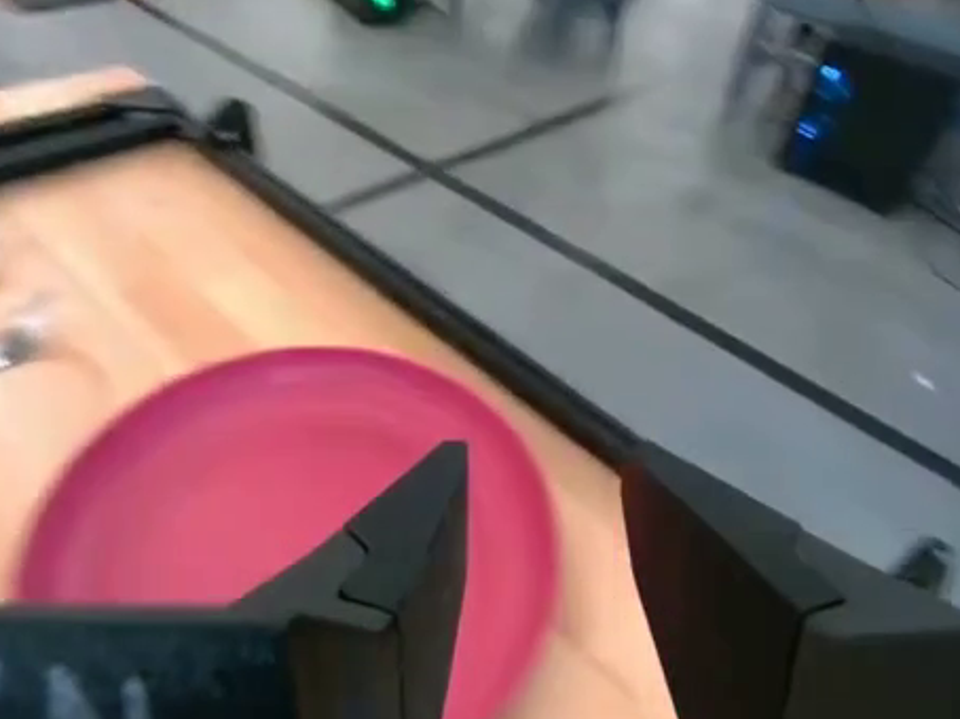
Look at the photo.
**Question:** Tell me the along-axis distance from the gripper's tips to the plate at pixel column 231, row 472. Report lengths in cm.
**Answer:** 25.8

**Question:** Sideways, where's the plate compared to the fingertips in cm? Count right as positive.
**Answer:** -15.5

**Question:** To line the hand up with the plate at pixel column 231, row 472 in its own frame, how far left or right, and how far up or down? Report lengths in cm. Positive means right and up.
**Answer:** [-15.5, -14.1]

